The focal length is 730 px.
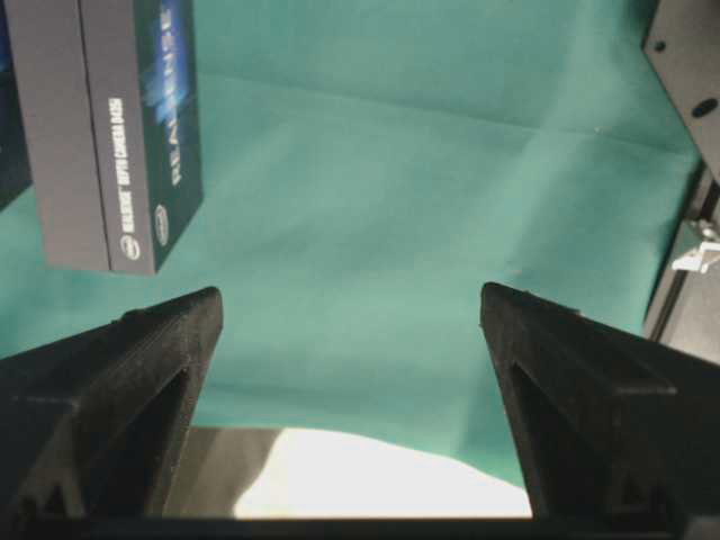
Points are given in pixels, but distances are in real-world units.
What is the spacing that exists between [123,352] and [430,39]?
30.3 cm

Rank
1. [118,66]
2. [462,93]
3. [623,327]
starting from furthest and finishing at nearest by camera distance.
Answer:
[623,327] → [462,93] → [118,66]

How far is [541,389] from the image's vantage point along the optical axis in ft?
0.396

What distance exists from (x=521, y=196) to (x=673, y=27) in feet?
0.368

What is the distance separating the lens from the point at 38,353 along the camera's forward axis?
110 mm

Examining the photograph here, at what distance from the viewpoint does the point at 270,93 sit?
39.1 centimetres

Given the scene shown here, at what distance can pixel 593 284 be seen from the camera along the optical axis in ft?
1.407

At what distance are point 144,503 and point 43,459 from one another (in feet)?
0.132

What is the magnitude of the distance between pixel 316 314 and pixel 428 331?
0.070 m

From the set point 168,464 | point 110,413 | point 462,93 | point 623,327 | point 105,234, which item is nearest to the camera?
point 110,413

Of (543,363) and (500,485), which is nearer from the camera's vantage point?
(543,363)

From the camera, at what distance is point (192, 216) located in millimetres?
404

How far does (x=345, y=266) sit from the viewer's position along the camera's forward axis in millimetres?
436

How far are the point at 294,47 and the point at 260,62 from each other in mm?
20

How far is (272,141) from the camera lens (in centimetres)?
40.3

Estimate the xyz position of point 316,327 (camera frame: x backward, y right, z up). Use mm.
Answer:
(-458, -25, -30)

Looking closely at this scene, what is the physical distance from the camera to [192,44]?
376 millimetres

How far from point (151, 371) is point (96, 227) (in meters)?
0.235

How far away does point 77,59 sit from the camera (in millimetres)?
298

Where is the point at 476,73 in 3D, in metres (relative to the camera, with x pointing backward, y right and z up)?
(-0.378, 0.062, 0.106)

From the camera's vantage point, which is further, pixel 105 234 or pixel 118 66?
pixel 105 234

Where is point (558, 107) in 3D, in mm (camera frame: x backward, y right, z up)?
(-383, 106, 90)

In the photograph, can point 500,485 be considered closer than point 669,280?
No
